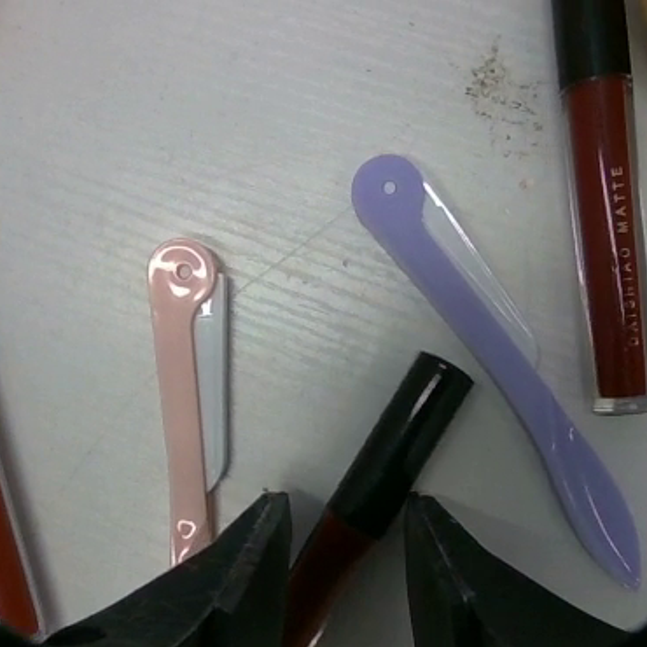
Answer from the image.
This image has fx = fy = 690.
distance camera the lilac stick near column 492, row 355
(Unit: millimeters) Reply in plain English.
Relative to the camera, the lilac stick near column 492, row 355 sits at a depth of 146 mm.
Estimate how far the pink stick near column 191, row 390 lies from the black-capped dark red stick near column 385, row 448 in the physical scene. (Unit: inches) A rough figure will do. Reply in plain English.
The actual distance between the black-capped dark red stick near column 385, row 448 and the pink stick near column 191, row 390 is close to 2 in.
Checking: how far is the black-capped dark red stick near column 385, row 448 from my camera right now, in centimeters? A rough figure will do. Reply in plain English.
Measured from the camera, the black-capped dark red stick near column 385, row 448 is 14 cm away.
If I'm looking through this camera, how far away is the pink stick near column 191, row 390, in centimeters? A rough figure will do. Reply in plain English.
The z-distance from the camera to the pink stick near column 191, row 390 is 15 cm.
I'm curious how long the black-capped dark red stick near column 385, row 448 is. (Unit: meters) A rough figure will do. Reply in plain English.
Taking its longest dimension, the black-capped dark red stick near column 385, row 448 measures about 0.07 m.
